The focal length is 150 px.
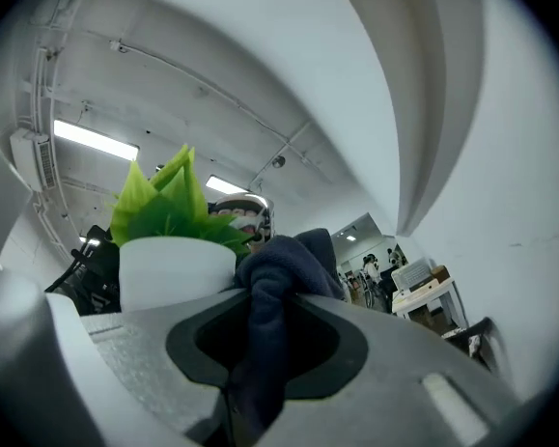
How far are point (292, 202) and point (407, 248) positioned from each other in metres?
2.56

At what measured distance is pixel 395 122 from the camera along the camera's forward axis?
29.4 centimetres

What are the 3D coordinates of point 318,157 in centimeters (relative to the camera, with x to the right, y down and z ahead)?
(69.6, -116.9, 243.2)

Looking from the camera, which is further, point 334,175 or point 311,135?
point 334,175

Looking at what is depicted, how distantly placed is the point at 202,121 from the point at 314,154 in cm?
186.9

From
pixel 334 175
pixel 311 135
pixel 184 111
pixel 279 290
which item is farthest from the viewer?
pixel 334 175

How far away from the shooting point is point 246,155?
2268mm

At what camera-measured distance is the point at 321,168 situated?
2.63m

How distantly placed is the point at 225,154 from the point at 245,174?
522 millimetres

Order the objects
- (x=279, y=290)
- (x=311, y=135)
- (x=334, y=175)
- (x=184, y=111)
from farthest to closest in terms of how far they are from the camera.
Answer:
(x=334, y=175)
(x=311, y=135)
(x=184, y=111)
(x=279, y=290)

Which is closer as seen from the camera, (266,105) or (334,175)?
(266,105)

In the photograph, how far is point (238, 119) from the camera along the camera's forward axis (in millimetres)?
1776

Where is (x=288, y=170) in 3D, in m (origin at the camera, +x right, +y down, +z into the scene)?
(0.165, -0.987, 2.611)

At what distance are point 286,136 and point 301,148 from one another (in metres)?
0.34

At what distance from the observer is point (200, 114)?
1590 mm

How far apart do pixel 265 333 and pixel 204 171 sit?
2755 mm

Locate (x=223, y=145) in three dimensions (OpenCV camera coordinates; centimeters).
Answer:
(-87.4, -123.2, 202.9)

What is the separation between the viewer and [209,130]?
5.894ft

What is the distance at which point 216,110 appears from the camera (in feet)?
5.26

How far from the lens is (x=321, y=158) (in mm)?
2458

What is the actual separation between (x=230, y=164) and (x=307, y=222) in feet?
6.89

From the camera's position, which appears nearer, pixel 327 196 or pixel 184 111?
pixel 184 111

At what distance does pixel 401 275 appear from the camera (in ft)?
4.11
